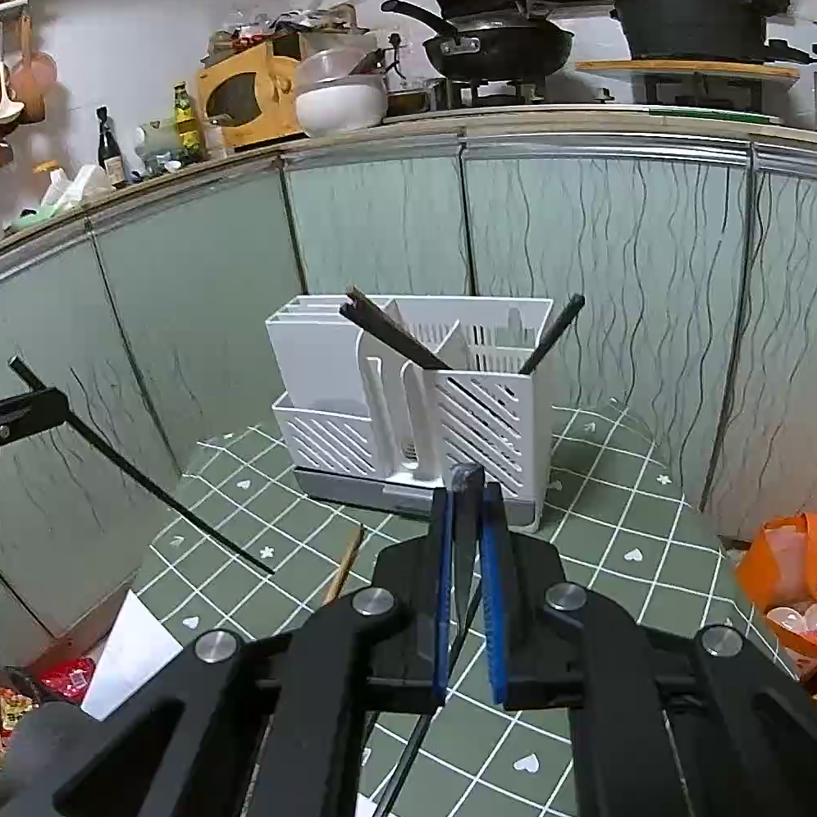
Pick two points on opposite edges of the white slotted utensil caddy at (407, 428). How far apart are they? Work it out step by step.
Physical size ≈ 18.9 cm
Edges: (406, 512), (411, 296)
Apparent size = √((411 - 406)² + (512 - 296)²) = 216 px
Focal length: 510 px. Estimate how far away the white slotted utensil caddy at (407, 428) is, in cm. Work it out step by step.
Distance from the camera = focal length · physical size / apparent size = 510 · 18.9 / 216 = 44.6 cm
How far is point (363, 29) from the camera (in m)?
1.198
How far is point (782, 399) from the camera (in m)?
0.641
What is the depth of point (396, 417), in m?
0.405
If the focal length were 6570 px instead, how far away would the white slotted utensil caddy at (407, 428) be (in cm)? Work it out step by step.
Distance from the camera = focal length · physical size / apparent size = 6570 · 18.9 / 216 = 574.9 cm
